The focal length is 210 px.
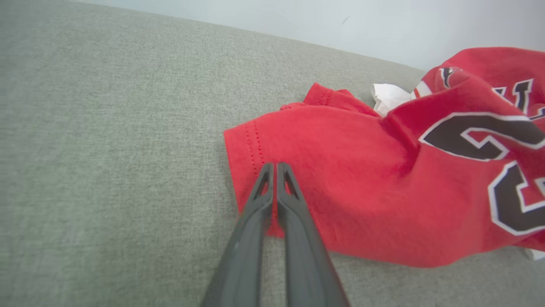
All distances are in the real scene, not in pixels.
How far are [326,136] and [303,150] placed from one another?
0.02 metres

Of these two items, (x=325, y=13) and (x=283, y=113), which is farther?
(x=325, y=13)

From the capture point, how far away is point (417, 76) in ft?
1.03

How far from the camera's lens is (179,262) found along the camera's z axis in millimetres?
88

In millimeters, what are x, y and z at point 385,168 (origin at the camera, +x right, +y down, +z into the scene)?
(66, 12, 118)

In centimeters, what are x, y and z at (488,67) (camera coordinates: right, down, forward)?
(17.5, -6.4, 15.9)

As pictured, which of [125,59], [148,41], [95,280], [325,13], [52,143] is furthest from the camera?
[325,13]

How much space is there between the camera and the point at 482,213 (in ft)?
0.36

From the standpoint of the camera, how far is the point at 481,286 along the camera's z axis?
0.405 feet

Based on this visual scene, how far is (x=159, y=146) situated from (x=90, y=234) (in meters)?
0.05

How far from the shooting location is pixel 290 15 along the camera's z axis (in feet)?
1.32

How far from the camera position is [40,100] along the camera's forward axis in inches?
4.54

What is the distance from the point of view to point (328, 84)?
21.1cm

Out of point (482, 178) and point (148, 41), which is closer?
point (482, 178)

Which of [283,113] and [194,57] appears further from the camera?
[194,57]

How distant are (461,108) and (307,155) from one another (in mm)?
97

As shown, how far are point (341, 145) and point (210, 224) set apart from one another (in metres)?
0.08

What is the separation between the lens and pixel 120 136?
0.12 metres

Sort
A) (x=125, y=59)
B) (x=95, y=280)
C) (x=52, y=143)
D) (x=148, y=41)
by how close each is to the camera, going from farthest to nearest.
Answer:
(x=148, y=41) → (x=125, y=59) → (x=52, y=143) → (x=95, y=280)

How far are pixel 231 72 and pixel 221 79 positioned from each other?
0.046 ft

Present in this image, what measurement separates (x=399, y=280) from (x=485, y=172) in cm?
7.7

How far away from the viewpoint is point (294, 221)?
0.225 feet

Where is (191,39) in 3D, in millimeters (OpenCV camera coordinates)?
(-79, -106, 204)
